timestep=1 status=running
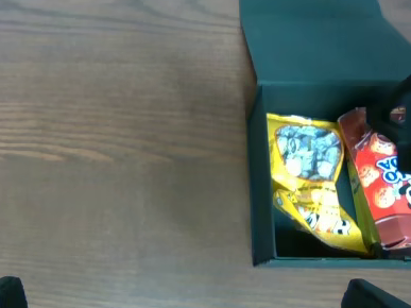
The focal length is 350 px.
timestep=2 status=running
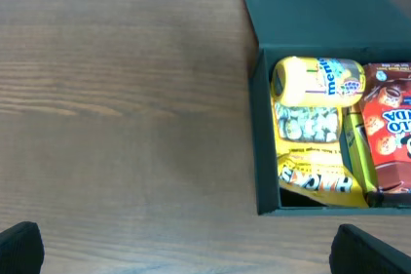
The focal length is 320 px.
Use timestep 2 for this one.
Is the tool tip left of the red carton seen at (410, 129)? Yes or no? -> yes
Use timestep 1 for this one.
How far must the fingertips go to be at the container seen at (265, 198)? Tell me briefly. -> 257 millimeters in a straight line.
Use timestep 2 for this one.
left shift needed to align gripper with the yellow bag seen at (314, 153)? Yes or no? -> no
